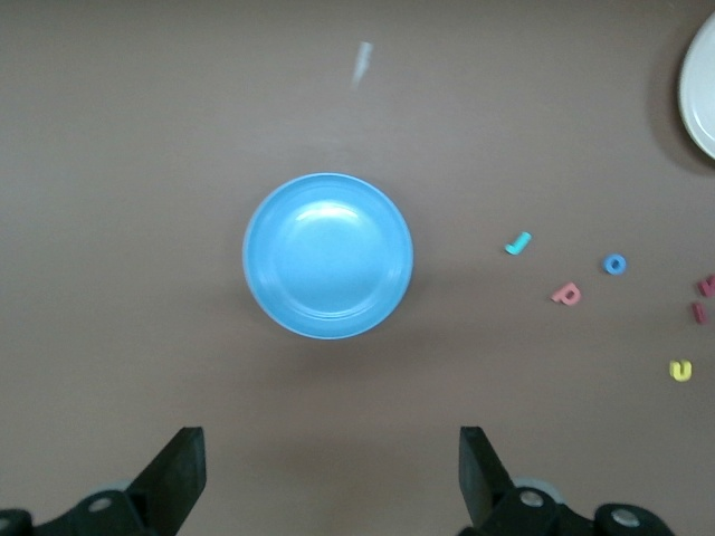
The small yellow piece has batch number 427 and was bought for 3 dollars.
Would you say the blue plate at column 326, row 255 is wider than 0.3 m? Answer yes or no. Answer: No
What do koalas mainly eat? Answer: Eucalyptus leaves
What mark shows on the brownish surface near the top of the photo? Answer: A short pale streak
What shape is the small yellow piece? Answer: Like a letter U
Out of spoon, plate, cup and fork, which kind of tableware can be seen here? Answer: Plate
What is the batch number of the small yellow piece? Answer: Batch number 427
